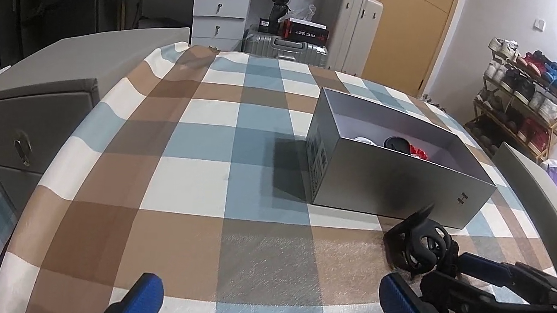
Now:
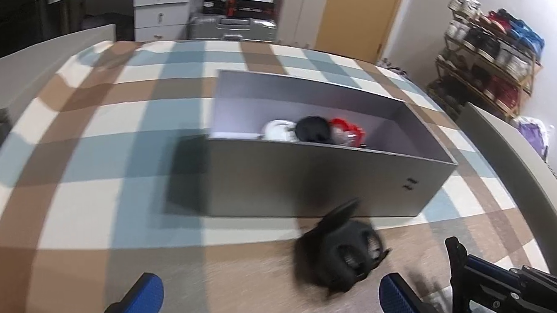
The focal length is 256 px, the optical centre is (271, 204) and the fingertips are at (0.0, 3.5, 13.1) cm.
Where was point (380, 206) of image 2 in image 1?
[438, 215]
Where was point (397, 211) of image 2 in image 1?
[448, 222]
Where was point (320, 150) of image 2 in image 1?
[409, 160]
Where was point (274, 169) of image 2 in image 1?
[374, 171]
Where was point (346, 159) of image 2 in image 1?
[425, 171]
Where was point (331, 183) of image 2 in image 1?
[409, 191]
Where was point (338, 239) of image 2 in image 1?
[422, 231]
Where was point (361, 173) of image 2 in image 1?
[433, 184]
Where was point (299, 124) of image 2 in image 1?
[387, 142]
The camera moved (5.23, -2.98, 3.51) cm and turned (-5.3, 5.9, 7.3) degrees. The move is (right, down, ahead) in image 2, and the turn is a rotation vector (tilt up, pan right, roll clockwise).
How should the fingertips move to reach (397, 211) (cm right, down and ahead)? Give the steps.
Same point in image 1: (448, 222)
Lens distortion: noticeable, but triangulation still works here
Corrected for the turn = (448, 222) rotated by (5.3, -5.9, -7.3) degrees = (411, 178)
Parallax in y = 178 - 211 = -33 px
Pixels from centre = 178 - 204 = -26 px
Depth = (focal length * move down - pixels from centre * move ahead) / parallax = (256 * (-2.98) - (-26) * 3.51) / (-33) = (-762.88 - (-91.26)) / (-33) = -671.62 / (-33) = 20.4 cm
Right of the camera: about 11.0 cm
Down from the camera: about 0.6 cm
From the fingertips = (right, down, depth) - fingertips = (11.0, 0.6, 20.4) - (0.0, 3.5, 13.1) = (11.0, -2.9, 7.3) cm
Would closing now pinch that exact spot? no
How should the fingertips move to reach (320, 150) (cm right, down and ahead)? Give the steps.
Same point in image 1: (409, 160)
Lens distortion: too large to triangulate
Estimated depth: about 13.5 cm
Right of the camera = (x - centre x) * depth / focal length = (320 - 271) * 13.5 / 256 = 2.6 cm
Down from the camera = (y - centre y) * depth / focal length = (150 - 204) * 13.5 / 256 = -2.8 cm
From the fingertips = (right, down, depth) - fingertips = (2.6, -2.8, 13.5) - (0.0, 3.5, 13.1) = (2.6, -6.3, 0.4) cm
Would closing now pinch that exact spot? no
